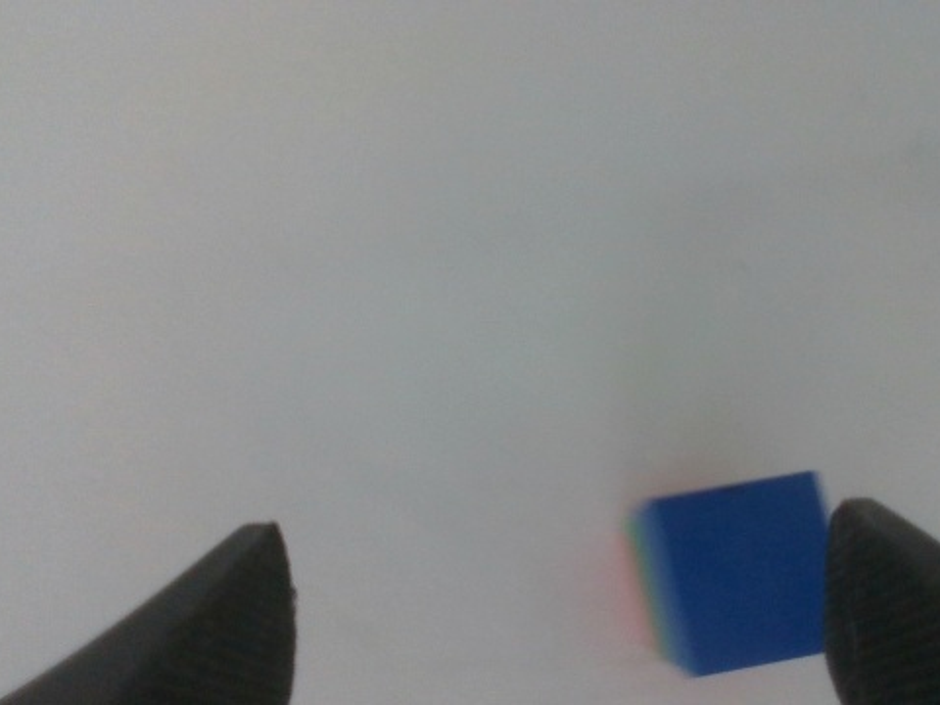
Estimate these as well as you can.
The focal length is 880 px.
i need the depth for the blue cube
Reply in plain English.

The distance from the camera to the blue cube is 33.3 cm.

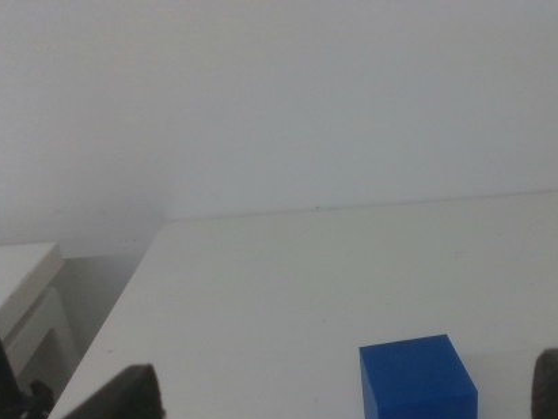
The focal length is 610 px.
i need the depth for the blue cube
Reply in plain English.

The distance from the camera to the blue cube is 29.4 cm.

